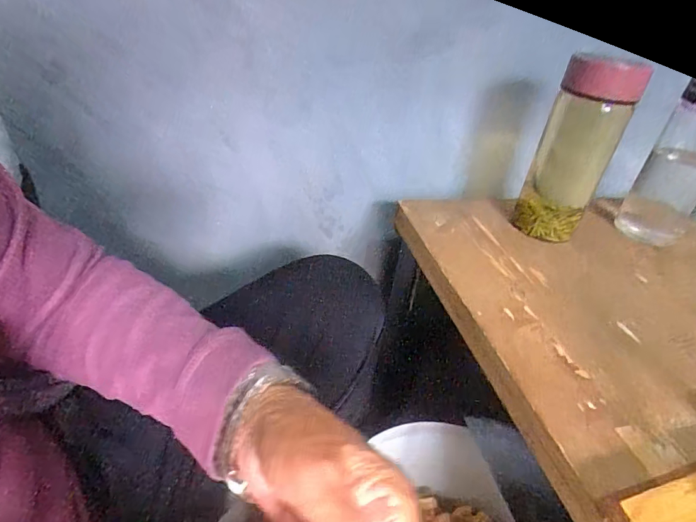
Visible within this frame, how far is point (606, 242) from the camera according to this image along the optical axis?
485 millimetres

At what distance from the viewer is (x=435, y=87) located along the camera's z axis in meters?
0.57

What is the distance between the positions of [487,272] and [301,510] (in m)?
0.29

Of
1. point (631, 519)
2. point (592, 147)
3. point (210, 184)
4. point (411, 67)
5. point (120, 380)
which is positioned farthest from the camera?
point (210, 184)

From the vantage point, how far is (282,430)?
0.662 feet

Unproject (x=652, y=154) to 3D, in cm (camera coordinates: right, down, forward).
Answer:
(34.7, -12.1, 48.8)

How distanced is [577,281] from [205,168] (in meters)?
0.43

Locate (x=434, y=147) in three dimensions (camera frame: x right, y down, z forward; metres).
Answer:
(0.152, -0.200, 0.753)

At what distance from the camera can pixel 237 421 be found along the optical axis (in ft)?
0.76

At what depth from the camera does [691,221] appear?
47.7cm

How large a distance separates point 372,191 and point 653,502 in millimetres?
429

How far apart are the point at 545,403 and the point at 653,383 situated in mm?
95

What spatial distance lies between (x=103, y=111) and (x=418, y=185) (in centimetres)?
55.9

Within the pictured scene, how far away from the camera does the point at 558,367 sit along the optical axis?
31.8 centimetres

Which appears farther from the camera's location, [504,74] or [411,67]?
[504,74]

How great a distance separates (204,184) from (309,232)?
15.2 centimetres

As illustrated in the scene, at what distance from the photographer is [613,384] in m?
0.31

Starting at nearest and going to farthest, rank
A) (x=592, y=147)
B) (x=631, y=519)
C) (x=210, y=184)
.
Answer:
(x=631, y=519)
(x=592, y=147)
(x=210, y=184)

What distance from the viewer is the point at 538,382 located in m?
0.30

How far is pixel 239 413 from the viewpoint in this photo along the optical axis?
0.23 meters

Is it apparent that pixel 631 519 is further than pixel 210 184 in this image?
No

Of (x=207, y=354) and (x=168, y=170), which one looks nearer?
(x=207, y=354)

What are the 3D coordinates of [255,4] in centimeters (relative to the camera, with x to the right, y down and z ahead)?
(-7.6, -21.0, 35.0)
